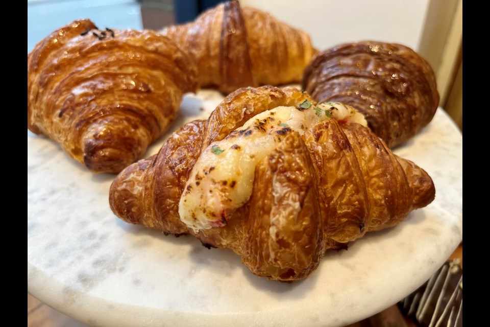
[request] Which is at less depth: the melted cheese topping near (241, 160) or the baked goods on stand near (105, 91)?
A. the baked goods on stand
B. the melted cheese topping
[reply] B. the melted cheese topping
[request] Using depth, how far is the melted cheese topping near (241, 160) from the baked goods on stand near (105, 91)?
A. 22.1 centimetres
B. 14.2 centimetres
[reply] B. 14.2 centimetres
[request] What depth does the camera see the point at (99, 176) at?
A. 33.6 centimetres
B. 68.3 centimetres
[reply] A. 33.6 centimetres
[request] depth of the point at (420, 69) relative to the point at (280, 253), how much more
A. 35.7 centimetres
B. 20.5 centimetres
C. 11.7 centimetres
[reply] C. 11.7 centimetres
[request] How much distance separates the camera from the point at (290, 54)?
A. 44.1 centimetres
B. 96.3 centimetres
C. 210.6 centimetres
[reply] A. 44.1 centimetres
[request] Using depth, how far is the point at (290, 54) from the point at (280, 253)?
A. 11.3 centimetres
B. 24.8 centimetres
C. 2.4 centimetres
D. 5.2 centimetres
[reply] B. 24.8 centimetres
[request] How much is the distance from the point at (420, 69) to the point at (99, 176)?
A. 22.4 centimetres
B. 47.2 centimetres
C. 68.5 centimetres
D. 32.6 centimetres
[reply] A. 22.4 centimetres
